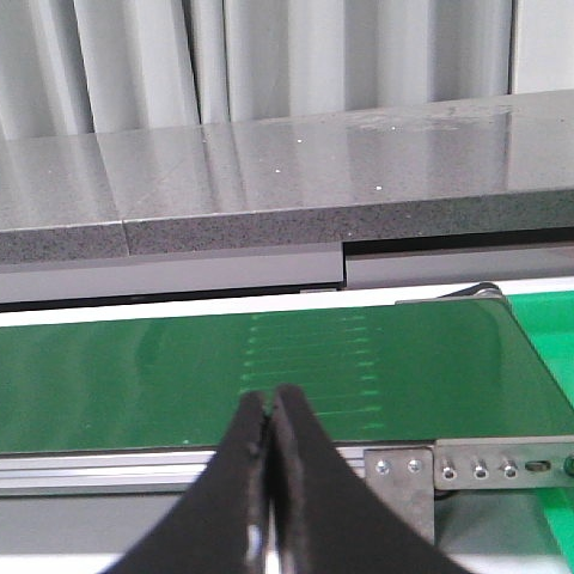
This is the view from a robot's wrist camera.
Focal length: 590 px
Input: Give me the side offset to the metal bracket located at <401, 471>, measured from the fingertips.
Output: 6.4 cm right.
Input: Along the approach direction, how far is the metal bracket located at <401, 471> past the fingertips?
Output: About 14.5 cm.
